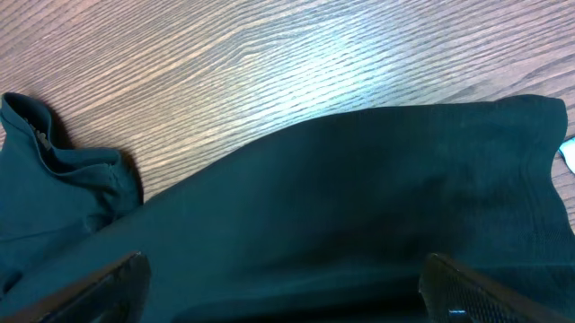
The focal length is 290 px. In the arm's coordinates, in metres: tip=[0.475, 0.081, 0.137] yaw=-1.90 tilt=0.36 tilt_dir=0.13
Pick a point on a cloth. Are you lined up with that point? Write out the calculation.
Cloth: pixel (290, 237)
Going straight down, the gripper lands at: (314, 188)
Offset right in the picture ≈ -0.019 m
Offset up in the picture ≈ -0.041 m
Picture right, in the arm's axes = (cos(yaw), sin(yaw)) = (cos(-1.90), sin(-1.90)) = (-0.323, -0.946)
Picture up, in the arm's axes = (-sin(yaw), cos(yaw)) = (0.946, -0.323)
Move = offset right × picture right + offset up × picture up = -0.019 × (-0.323, -0.946) + (-0.041) × (0.946, -0.323) = (-0.033, 0.031) m
New position = tip + move = (0.475, 0.081) + (-0.033, 0.031) = (0.442, 0.112) m
Length of the move = √((-0.033)² + 0.031²) = 0.045 m
Lined up (within 0.02 m)? 0.045 ≥ 0.02, so no
